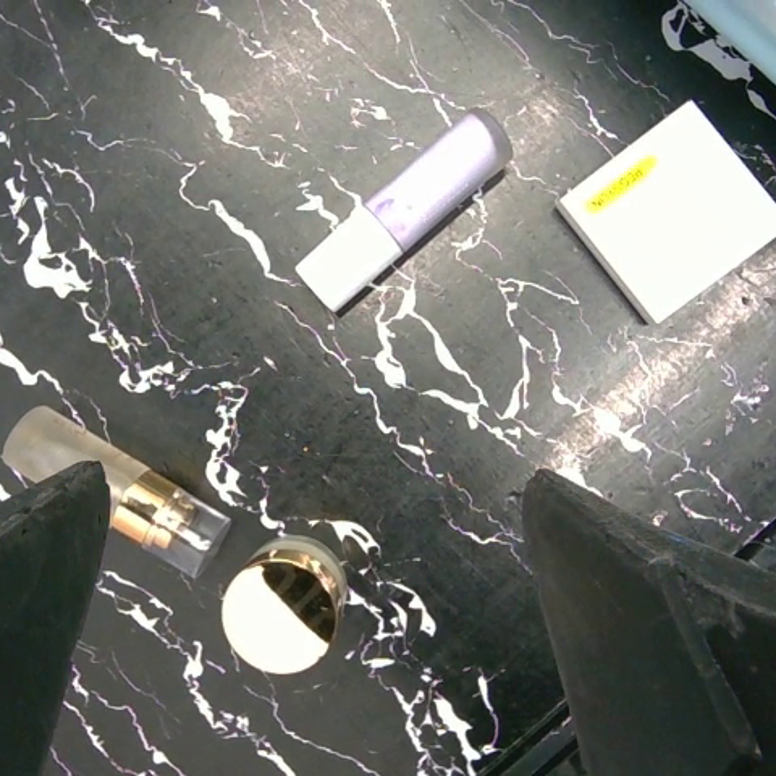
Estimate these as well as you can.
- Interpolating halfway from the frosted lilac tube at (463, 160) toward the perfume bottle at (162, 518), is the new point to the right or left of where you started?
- left
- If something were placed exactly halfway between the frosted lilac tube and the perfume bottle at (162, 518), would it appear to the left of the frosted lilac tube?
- yes
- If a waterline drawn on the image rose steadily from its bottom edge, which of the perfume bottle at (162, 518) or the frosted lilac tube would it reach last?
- the frosted lilac tube
